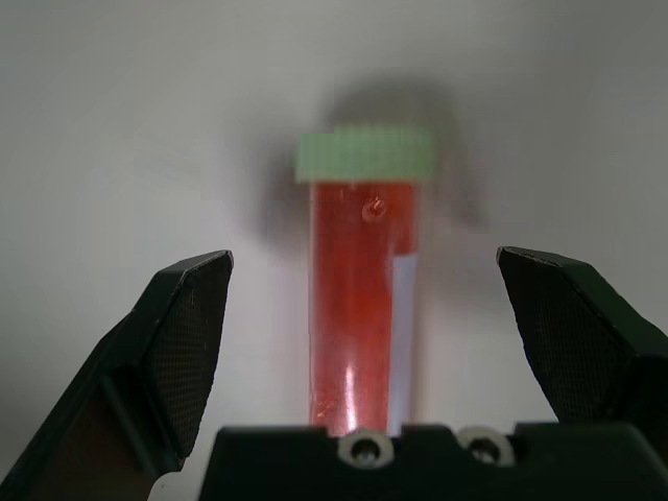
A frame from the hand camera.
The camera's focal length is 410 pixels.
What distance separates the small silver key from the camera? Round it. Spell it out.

Not in the image

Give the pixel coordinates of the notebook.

Not visible

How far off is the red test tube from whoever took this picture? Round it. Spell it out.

Ten centimetres

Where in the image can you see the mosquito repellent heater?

Not in this picture

